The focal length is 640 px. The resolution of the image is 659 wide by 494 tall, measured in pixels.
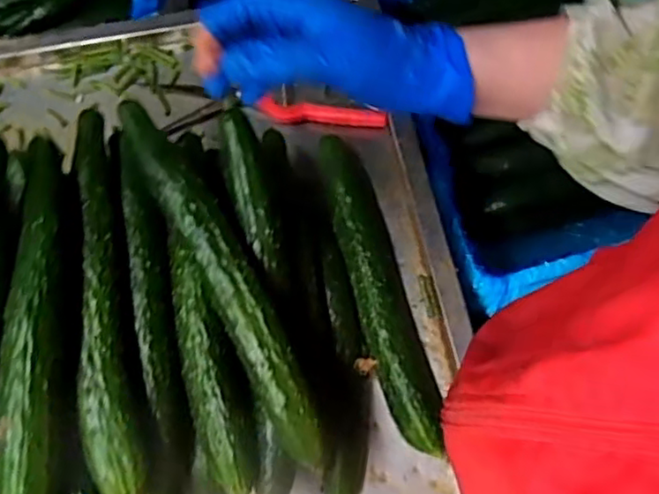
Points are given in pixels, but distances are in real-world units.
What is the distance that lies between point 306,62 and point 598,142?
0.177 meters

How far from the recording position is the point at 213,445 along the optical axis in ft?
1.316

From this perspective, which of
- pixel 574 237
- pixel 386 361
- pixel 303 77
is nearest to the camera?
pixel 303 77

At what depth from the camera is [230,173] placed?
445mm

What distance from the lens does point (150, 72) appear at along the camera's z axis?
0.621 metres

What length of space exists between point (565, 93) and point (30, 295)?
324mm

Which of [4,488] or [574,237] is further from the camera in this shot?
[574,237]

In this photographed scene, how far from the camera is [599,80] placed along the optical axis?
0.356 metres

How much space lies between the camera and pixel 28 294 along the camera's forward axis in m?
0.368

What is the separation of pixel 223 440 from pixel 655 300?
0.268m

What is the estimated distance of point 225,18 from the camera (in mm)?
357

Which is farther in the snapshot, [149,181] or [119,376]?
[149,181]

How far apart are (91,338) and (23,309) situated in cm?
4.4

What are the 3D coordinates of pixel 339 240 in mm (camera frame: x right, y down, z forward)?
(8, -5, 521)

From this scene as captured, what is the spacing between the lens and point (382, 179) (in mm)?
559

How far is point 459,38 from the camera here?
367mm

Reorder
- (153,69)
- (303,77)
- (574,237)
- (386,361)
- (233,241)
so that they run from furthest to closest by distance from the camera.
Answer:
(574,237) > (153,69) > (386,361) > (233,241) > (303,77)

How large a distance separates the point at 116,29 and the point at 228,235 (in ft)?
1.025

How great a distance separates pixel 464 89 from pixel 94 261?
251 mm

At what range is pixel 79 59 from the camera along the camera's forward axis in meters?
0.623

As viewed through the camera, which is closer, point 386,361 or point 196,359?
point 196,359

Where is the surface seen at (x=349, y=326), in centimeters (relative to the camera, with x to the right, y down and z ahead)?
(1.5, 6.0, 48.8)

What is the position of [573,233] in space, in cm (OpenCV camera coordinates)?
(26.3, -1.5, 69.5)
